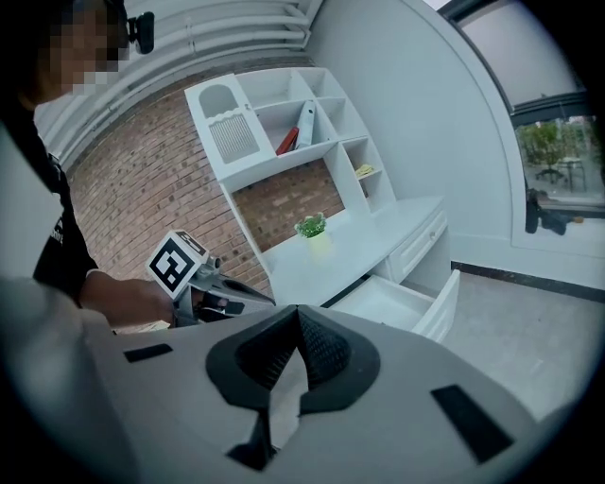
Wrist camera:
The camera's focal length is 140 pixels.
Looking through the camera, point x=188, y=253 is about 6.0 inches away.
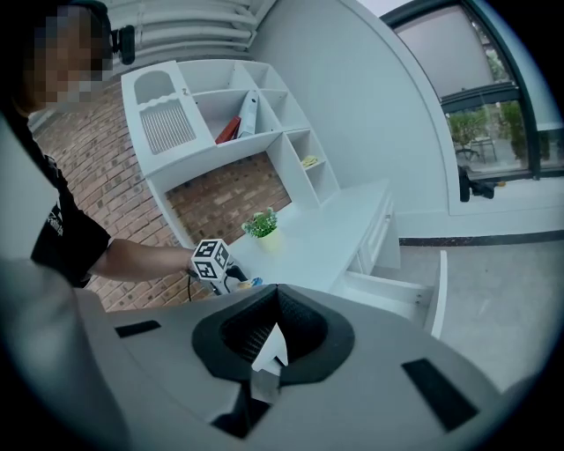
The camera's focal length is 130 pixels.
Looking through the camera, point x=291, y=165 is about 30.9 inches away.
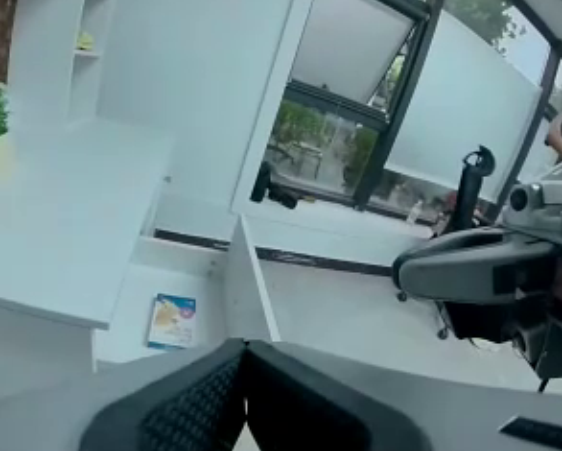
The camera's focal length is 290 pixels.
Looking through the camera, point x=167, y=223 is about 64.3 inches away.
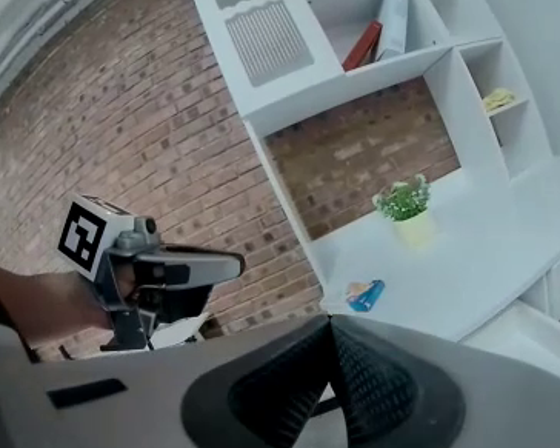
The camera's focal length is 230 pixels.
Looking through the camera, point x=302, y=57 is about 21.1 inches away.
